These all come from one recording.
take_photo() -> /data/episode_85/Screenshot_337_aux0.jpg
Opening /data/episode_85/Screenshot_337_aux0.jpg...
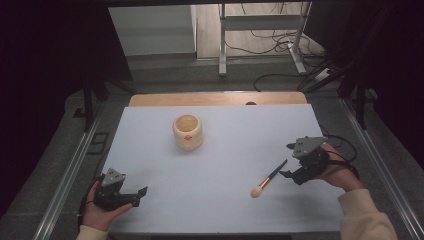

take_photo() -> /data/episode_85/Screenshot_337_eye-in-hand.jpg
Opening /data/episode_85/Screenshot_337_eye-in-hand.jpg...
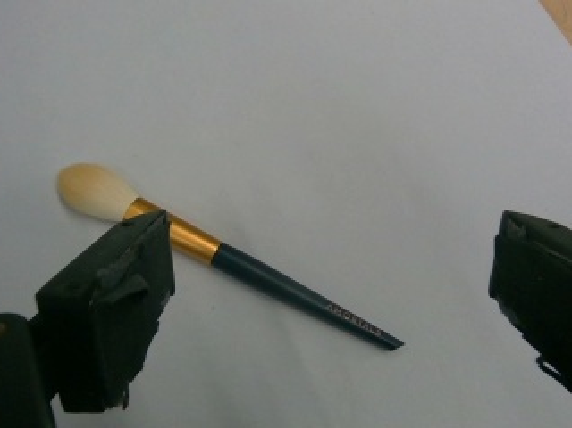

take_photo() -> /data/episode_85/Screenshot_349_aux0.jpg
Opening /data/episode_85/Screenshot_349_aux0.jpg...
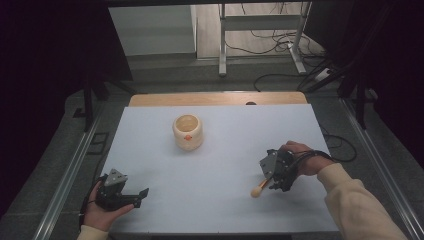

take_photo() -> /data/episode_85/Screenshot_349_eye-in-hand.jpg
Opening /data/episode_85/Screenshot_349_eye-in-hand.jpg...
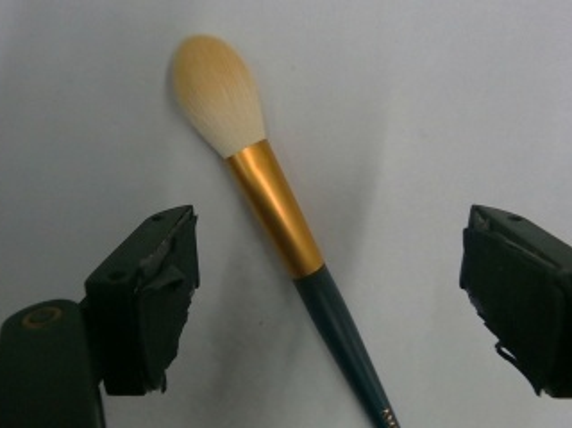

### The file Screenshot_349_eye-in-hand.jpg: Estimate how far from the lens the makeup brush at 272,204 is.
12.4 centimeters.

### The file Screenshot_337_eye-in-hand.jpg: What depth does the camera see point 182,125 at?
21.7 centimeters.

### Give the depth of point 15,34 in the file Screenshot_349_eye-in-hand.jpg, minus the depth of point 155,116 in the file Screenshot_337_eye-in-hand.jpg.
-10.0 centimeters.

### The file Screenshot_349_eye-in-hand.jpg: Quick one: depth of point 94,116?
12.2 centimeters.

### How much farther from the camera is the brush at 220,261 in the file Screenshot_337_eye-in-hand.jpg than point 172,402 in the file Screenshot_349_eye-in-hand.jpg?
5.1 centimeters.

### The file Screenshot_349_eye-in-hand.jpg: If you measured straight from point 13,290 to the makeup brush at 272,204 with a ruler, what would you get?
8.5 centimeters.

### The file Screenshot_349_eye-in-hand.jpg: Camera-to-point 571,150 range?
15.7 centimeters.

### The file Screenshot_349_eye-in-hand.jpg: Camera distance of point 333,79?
13.5 centimeters.

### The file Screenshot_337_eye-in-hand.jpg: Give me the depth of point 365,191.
22.8 centimeters.

